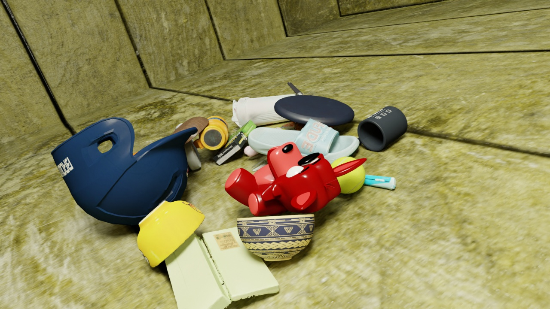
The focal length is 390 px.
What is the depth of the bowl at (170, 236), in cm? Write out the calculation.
Opposite edges: (144, 258), (198, 208)
True span across the line of sight ~ 12.0 cm
Span in the image = sqrt((198 - 144)**2 + (258 - 208)**2) = 74 px
Distance from the camera = focal length * true span / span in the image = 390 * 12.0 / 74 = 63.2 cm
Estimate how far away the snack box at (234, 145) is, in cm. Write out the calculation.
Opposite edges: (254, 123), (215, 162)
True span across the line of sight ~ 14.4 cm
Span in the image = sqrt((254 - 215)**2 + (162 - 123)**2) = 55 px
Distance from the camera = focal length * true span / span in the image = 390 * 14.4 / 55 = 102.1 cm
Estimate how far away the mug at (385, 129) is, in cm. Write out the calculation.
Opposite edges: (361, 143), (403, 113)
True span across the line of sight ~ 10.9 cm
Span in the image = sqrt((403 - 361)**2 + (143 - 113)**2) = 52 px
Distance from the camera = focal length * true span / span in the image = 390 * 10.9 / 52 = 81.8 cm
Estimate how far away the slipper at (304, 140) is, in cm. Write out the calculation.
Opposite edges: (249, 133), (358, 147)
True span across the line of sight ~ 23.7 cm
Span in the image = sqrt((358 - 249)**2 + (147 - 133)**2) = 110 px
Distance from the camera = focal length * true span / span in the image = 390 * 23.7 / 110 = 84.0 cm
